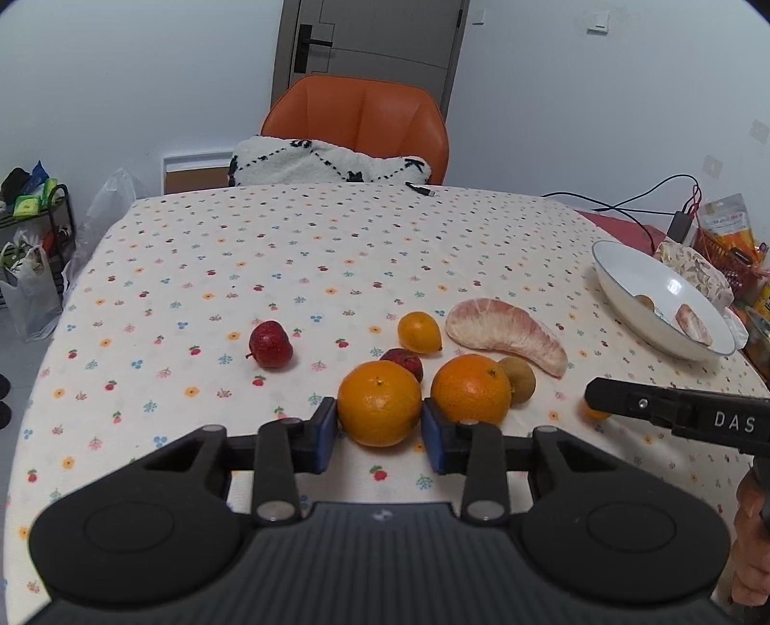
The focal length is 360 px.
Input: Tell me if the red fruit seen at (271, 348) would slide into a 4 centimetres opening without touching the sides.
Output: yes
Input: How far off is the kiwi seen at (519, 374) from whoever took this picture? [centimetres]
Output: 18.8
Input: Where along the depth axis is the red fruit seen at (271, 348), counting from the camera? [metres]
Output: 0.183
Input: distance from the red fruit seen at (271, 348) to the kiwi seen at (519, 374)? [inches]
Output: 5.3
